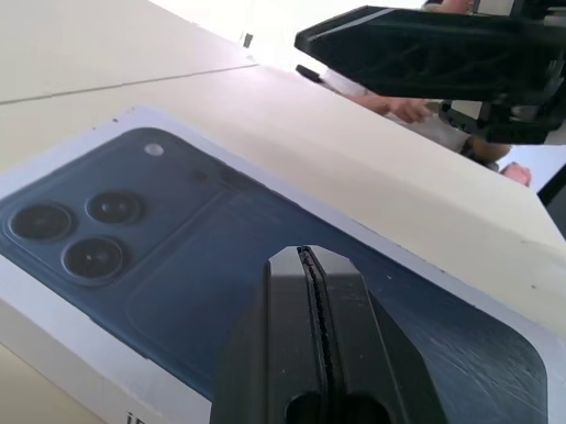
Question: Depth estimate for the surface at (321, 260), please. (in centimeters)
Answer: 8.7 centimeters

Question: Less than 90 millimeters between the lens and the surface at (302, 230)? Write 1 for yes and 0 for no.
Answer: 0

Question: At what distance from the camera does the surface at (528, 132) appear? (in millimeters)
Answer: 165 millimeters

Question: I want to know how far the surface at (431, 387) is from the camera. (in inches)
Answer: 2.4 inches

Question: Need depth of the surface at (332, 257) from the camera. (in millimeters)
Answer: 89 millimeters

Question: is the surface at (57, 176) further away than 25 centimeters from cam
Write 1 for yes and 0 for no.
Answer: 0

